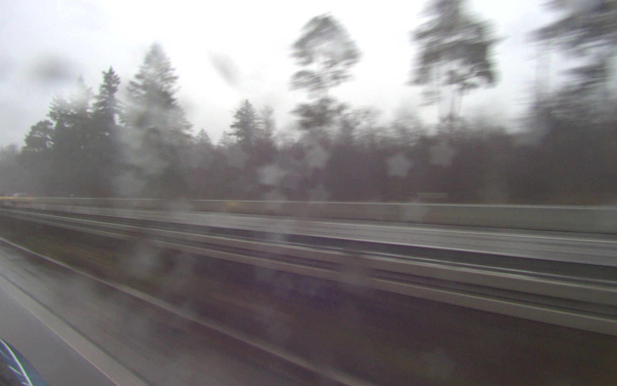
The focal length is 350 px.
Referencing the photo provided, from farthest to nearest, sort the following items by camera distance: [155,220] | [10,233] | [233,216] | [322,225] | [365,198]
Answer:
[10,233], [155,220], [233,216], [322,225], [365,198]

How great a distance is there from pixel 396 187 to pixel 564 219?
53.6 inches

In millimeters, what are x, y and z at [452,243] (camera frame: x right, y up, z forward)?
(1412, -485, 3517)

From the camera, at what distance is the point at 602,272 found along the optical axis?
9.81 feet

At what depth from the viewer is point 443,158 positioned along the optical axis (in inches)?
1218

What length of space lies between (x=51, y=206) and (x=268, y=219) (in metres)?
10.6

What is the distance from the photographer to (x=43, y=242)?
29.3 feet

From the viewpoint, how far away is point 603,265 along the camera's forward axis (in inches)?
120

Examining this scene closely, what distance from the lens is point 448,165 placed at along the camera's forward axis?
28.2 m

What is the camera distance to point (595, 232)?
2560mm

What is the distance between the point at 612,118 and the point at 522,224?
30.1 m

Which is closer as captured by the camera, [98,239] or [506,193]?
[506,193]

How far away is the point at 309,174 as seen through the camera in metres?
4.23

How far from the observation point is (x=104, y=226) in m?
7.56

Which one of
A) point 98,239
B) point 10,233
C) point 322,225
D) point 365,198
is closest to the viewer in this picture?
point 365,198

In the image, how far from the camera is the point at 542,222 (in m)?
2.77

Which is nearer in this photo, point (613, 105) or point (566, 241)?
point (566, 241)

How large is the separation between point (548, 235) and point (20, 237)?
12534 millimetres

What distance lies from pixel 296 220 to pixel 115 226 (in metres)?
4.80

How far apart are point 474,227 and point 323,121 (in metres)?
32.5

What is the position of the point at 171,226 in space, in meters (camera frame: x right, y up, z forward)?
(-2.79, -0.66, 7.07)

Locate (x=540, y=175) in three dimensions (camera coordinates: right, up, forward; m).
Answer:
(15.69, 1.15, 24.32)
